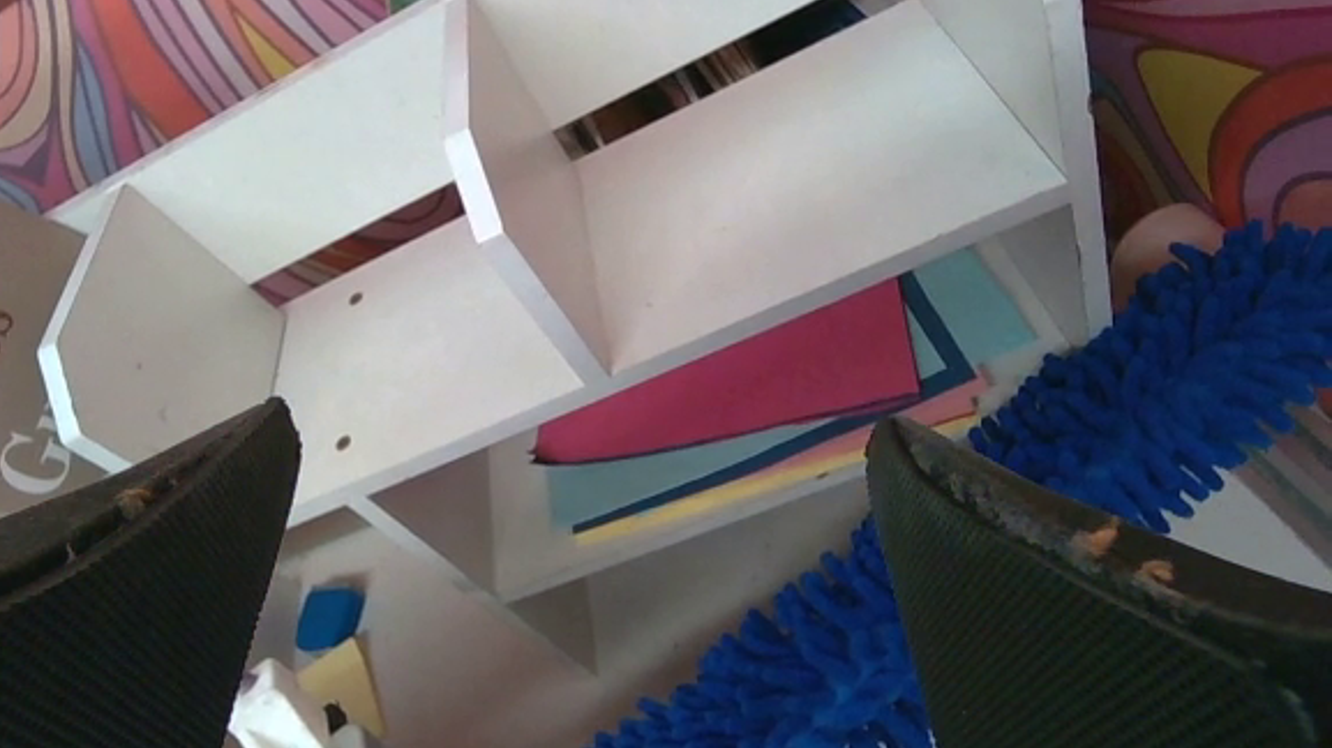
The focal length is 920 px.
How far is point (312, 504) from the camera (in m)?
0.41
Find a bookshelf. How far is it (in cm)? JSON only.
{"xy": [924, 135], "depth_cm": 37.1}
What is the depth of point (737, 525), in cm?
58.5
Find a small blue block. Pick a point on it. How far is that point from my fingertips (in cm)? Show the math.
Where the fingertips would meet: pixel (580, 430), depth ≈ 14.9 cm
Small blue block: pixel (333, 608), depth ≈ 67.5 cm
Forward = object depth - fingertip depth = 67.5 - 14.9 = 52.6 cm
Right of the fingertips ≈ -18.9 cm
Down from the fingertips ≈ 19.4 cm
Distance = √(forward² + right² + down²) = √(52.6² + (-18.9)² + 19.4²) = 59.2 cm
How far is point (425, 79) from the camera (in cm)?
41.1
